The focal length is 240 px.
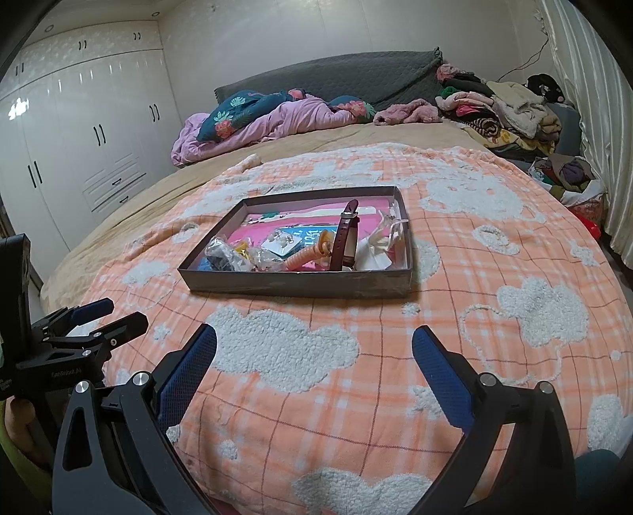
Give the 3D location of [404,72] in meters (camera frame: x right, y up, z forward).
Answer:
(0.747, 1.544, 1.453)

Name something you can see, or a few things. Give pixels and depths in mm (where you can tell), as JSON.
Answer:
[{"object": "wardrobe", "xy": [79, 130]}, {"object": "blanket", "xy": [474, 317], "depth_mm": 200}, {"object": "strap", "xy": [344, 238], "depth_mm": 266}, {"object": "bag", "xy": [225, 254], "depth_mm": 302}, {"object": "box", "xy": [300, 283], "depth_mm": 263}, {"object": "card", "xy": [276, 243], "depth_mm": 359}]

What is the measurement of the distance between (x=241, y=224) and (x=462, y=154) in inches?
26.96

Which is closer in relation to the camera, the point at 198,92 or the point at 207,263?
the point at 207,263

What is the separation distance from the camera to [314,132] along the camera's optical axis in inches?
53.88

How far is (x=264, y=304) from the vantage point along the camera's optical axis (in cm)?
28.1

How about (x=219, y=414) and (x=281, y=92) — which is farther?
(x=281, y=92)

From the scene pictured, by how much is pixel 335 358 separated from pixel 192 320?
7.55 inches

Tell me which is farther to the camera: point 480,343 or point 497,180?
point 497,180

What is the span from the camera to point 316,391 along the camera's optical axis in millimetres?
191

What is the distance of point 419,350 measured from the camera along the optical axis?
0.334ft

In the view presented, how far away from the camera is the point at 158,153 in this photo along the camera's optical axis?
7.045 ft

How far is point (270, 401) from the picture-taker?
18.8 centimetres

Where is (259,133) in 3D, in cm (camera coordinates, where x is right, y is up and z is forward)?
(-36.7, 85.5, 145.1)

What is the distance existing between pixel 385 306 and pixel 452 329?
0.253 ft

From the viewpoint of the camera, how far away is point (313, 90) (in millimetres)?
1735

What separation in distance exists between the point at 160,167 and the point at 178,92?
1023 millimetres

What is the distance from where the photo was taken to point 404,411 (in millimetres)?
157
